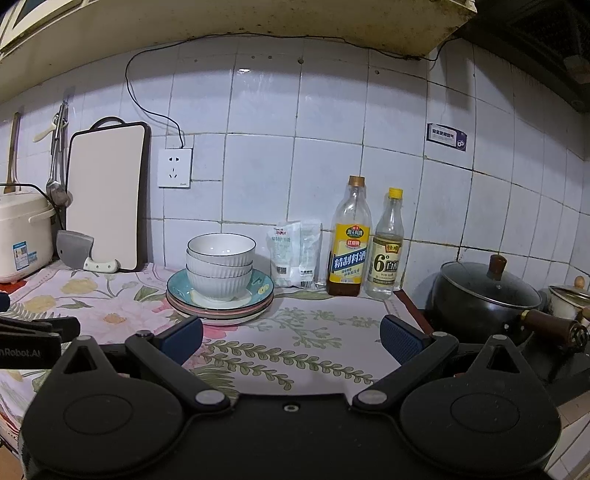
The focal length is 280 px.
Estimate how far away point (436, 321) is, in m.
0.508
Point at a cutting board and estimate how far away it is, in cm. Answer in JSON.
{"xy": [107, 159], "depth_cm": 54.9}
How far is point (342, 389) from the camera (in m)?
0.328
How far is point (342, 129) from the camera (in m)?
0.554
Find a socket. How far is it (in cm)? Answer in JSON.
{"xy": [175, 162], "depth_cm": 57.6}
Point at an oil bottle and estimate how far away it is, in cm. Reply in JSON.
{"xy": [351, 224], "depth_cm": 55.8}
